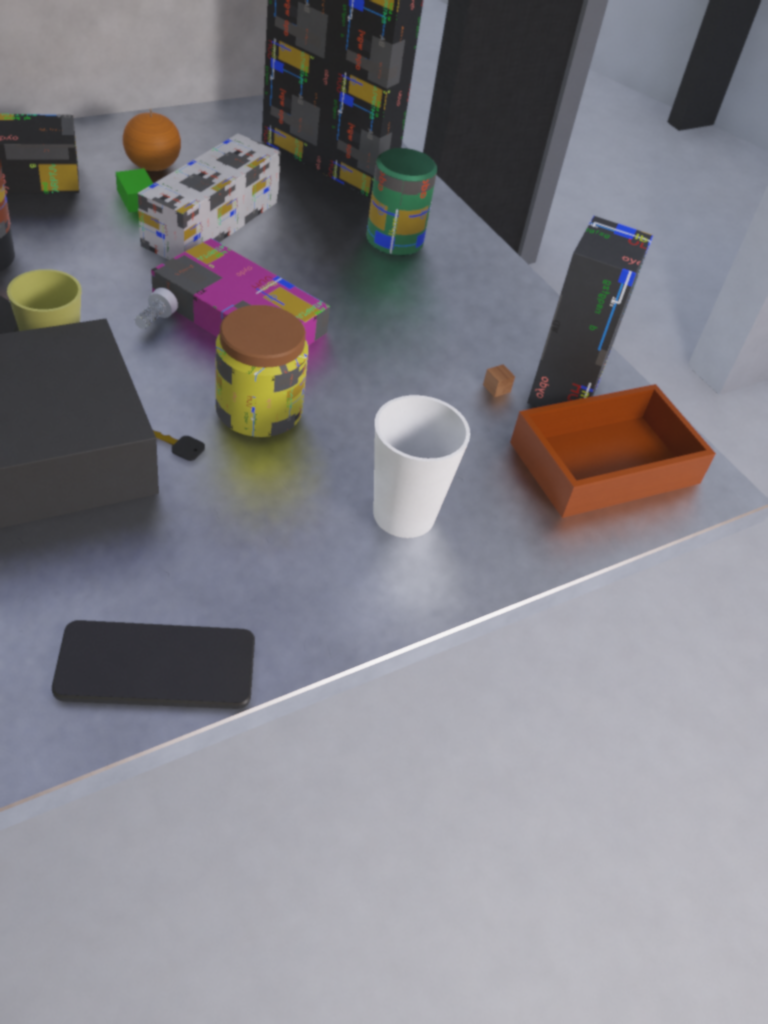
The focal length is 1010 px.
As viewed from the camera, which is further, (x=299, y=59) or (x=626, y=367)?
(x=299, y=59)

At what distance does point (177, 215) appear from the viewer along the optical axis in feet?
3.785

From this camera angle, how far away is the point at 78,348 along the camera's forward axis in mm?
967

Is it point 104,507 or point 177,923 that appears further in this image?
point 177,923

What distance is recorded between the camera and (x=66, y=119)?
1268 mm

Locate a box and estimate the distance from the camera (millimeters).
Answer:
[231,286], 1122 millimeters

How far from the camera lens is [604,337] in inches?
40.10

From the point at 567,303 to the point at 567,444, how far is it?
0.490 feet

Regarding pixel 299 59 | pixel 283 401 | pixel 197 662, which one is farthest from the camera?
pixel 299 59

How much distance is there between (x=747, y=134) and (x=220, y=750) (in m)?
2.660

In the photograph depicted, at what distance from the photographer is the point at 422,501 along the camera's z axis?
2.987 ft

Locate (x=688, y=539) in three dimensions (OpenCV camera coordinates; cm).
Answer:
(30.2, 2.7, 100.6)

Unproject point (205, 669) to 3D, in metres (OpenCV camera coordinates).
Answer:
(-0.144, 0.127, 0.819)

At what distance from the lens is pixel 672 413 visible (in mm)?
1067

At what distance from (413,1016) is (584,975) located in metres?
0.244

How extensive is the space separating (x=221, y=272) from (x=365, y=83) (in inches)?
13.14

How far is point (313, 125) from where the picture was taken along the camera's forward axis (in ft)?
4.433

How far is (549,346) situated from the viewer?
1051 millimetres
